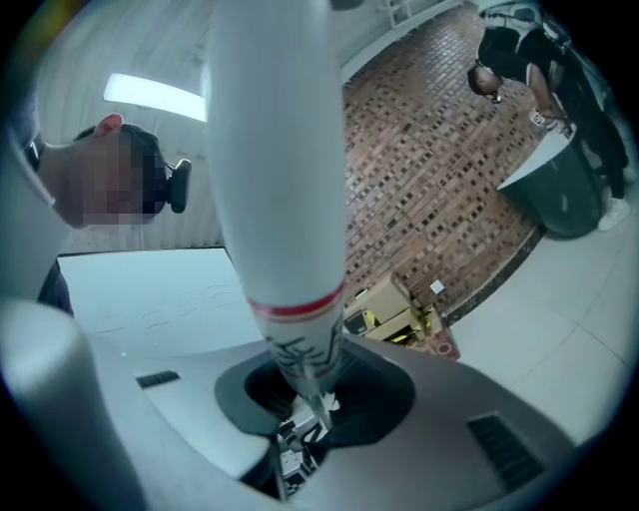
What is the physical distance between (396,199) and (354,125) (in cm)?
85.9

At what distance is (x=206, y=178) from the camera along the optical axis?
1.543m

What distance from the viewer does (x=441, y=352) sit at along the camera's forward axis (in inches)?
28.28

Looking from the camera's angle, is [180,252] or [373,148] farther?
[373,148]

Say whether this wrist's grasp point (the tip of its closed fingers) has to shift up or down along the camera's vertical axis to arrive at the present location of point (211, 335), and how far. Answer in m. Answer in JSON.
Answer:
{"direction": "down", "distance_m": 0.347}

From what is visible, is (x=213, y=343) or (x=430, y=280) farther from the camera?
(x=430, y=280)

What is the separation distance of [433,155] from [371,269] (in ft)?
3.738

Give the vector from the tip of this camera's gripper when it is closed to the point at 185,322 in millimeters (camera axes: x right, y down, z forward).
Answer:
(-611, 274, 423)

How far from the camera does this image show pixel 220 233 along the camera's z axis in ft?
8.039

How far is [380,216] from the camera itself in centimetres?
122.4

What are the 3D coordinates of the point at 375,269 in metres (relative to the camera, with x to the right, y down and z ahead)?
(0.523, 0.153, 1.300)

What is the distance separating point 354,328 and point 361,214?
977mm

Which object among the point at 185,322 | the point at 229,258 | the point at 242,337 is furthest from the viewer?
the point at 229,258

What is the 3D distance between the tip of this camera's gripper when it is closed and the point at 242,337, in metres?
0.815

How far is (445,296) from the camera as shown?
1020 millimetres

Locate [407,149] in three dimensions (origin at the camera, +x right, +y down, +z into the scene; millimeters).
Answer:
(770, -888, 1024)

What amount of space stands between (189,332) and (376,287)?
116.8cm

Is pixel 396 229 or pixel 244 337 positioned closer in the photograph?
pixel 244 337

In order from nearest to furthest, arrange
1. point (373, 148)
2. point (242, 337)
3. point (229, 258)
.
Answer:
point (242, 337), point (229, 258), point (373, 148)

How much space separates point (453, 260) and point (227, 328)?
1633 mm

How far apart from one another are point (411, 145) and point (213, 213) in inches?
104.74

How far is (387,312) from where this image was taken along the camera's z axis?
0.955 m

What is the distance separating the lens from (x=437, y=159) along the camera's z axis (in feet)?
3.023

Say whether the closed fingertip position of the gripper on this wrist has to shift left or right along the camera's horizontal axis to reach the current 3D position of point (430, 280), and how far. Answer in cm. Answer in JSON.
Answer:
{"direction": "right", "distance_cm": 95.2}

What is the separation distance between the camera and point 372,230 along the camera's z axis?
1.272 meters

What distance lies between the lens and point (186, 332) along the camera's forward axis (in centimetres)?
50.3

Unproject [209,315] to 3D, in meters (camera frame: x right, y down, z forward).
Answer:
(-0.560, 0.325, 0.646)
